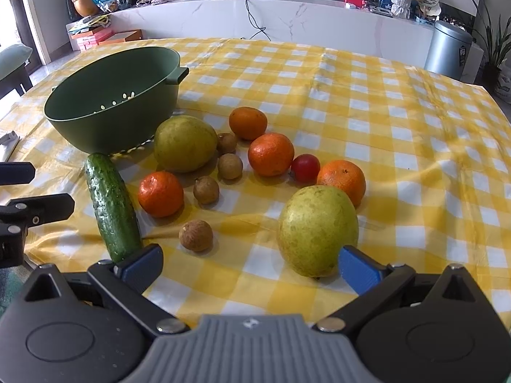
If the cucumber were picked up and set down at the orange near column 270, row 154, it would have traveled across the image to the right.
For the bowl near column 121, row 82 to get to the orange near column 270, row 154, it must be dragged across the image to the right.
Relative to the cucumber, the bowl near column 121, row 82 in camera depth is farther.
